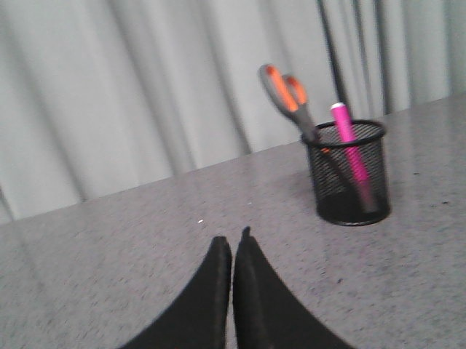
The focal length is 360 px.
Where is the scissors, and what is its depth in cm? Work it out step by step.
Position in the image: (285, 90)
Endpoints: (266, 64), (318, 136)
Span in pixels = √((318 - 266)² + (136 - 64)²) = 89 px
True span ≈ 9.8 cm
Distance = focal length · true span / span in pixels = 360 · 9.8 / 89 = 39.6 cm
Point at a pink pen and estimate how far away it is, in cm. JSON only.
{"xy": [338, 109], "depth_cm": 41.0}
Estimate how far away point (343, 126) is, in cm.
40.3
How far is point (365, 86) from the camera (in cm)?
75.1
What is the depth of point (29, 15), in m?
0.529
